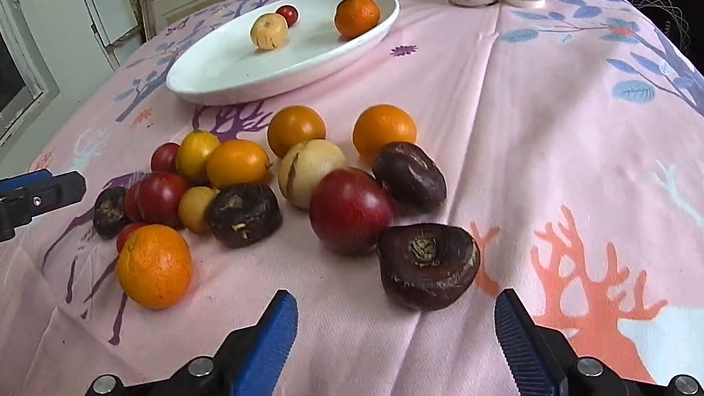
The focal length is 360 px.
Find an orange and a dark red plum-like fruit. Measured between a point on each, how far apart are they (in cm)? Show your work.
Orange: at (154, 266), depth ≈ 15.0 cm
Dark red plum-like fruit: at (352, 210), depth ≈ 15.7 cm
Difference across the image ≈ 10.6 cm
Depth difference = 15.7 − 15.0 = 0.7 cm
Total distance = √(difference across the image² + depth difference²) = √(10.6² + 0.7²) = 10.6 cm
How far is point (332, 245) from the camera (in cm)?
16.9
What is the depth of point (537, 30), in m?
0.311
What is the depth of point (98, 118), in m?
0.365
